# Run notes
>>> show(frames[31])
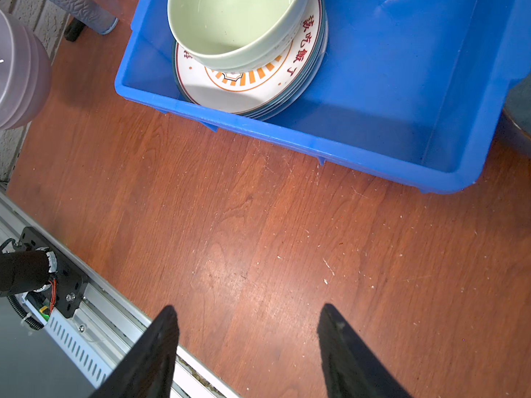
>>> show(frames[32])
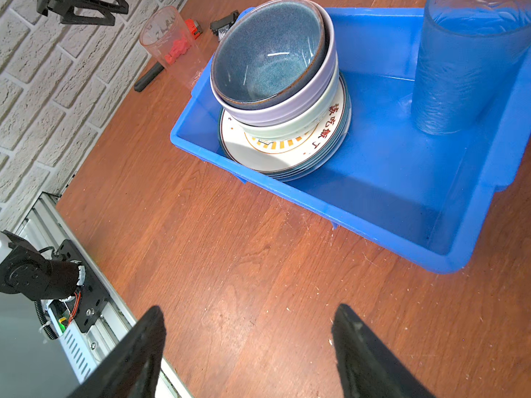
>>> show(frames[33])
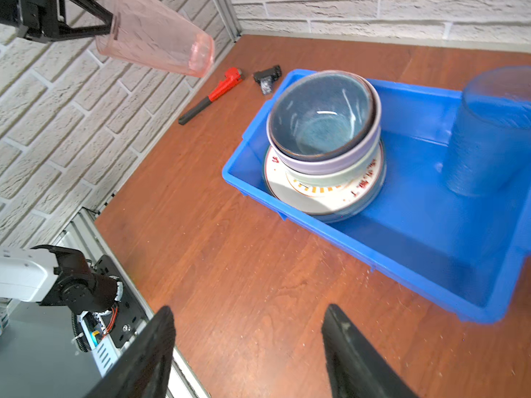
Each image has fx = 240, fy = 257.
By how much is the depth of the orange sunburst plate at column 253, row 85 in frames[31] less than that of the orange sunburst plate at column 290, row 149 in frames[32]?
5.2 cm

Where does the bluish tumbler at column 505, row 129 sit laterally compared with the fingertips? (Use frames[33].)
right: 24.8 cm

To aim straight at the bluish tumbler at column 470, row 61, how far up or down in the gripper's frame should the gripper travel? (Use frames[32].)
up: 7.9 cm

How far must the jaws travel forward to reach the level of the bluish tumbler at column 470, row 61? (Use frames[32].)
15.6 cm

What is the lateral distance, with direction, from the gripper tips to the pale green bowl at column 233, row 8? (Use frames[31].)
left: 1.2 cm

